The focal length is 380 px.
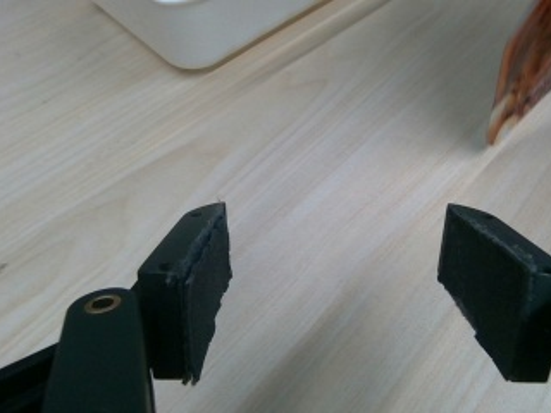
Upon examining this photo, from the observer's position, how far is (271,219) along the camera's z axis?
181mm

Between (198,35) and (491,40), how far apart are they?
0.19 m

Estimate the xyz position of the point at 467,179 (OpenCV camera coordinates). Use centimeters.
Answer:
(9.9, -1.4, 18.6)

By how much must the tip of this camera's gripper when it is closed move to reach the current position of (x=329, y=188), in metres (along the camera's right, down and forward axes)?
(0.010, -0.017, 0.076)

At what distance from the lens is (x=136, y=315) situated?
2.60 inches

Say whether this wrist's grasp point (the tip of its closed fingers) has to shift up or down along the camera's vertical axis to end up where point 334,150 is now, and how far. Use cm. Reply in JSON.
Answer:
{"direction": "up", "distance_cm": 3.8}

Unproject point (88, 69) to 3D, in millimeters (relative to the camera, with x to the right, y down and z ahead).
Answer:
(-116, -85, 240)

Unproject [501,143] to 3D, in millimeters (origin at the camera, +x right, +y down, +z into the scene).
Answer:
(125, -35, 197)

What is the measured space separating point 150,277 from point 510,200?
178mm

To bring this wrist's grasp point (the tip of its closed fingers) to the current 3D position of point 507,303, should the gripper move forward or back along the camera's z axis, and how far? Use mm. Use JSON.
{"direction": "back", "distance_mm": 41}

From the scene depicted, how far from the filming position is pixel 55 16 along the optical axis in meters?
0.27

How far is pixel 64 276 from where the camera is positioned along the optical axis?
0.17 m

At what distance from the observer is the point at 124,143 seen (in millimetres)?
209

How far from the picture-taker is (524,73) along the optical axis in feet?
0.53

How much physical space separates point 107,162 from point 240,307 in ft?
0.35

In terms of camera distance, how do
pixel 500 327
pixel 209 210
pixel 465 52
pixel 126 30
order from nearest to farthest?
1. pixel 500 327
2. pixel 209 210
3. pixel 465 52
4. pixel 126 30

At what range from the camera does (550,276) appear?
0.06 m

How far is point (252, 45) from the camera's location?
246 millimetres

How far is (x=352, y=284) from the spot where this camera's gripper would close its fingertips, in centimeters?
5.9

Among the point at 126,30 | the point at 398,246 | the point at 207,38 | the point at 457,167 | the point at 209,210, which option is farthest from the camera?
the point at 126,30

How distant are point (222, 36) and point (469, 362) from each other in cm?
20.6

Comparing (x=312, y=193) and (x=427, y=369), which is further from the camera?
(x=312, y=193)

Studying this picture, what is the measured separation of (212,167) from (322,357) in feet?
0.35

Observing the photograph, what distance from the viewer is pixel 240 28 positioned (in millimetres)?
222

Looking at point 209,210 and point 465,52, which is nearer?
point 209,210

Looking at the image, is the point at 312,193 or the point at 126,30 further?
the point at 126,30

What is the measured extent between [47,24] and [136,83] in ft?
0.31
